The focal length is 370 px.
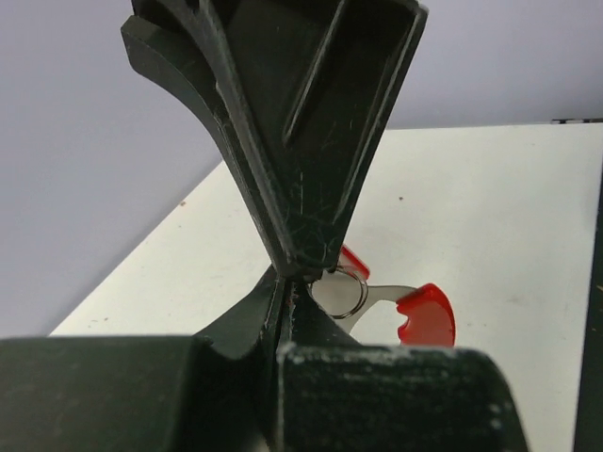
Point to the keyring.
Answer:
(344, 294)

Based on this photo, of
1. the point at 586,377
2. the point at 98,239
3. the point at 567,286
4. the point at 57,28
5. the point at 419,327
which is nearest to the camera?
the point at 419,327

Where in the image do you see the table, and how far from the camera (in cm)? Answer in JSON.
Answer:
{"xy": [490, 208], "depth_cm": 47.6}

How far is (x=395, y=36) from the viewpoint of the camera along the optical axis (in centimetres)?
10.5

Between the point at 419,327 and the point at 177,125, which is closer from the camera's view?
the point at 419,327

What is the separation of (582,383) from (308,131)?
13.70 inches

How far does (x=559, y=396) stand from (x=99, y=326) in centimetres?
60.3

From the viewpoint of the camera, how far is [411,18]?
105 mm

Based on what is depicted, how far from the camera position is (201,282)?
57.3 centimetres

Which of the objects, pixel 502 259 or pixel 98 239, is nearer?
pixel 502 259

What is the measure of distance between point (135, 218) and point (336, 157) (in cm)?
70.7

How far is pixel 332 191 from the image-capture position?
10.0cm

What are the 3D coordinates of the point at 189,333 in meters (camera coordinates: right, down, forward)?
(-0.150, 0.141, 0.504)

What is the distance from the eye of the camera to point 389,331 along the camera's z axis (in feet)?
1.310

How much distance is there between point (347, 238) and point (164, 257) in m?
0.339

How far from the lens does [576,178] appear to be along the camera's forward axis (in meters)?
0.462

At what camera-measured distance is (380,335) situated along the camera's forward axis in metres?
0.401

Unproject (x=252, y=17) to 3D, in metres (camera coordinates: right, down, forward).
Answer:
(-0.013, -0.059, 0.102)

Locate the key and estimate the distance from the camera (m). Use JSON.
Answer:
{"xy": [426, 316], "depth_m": 0.169}

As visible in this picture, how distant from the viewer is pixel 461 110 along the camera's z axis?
26.44 inches
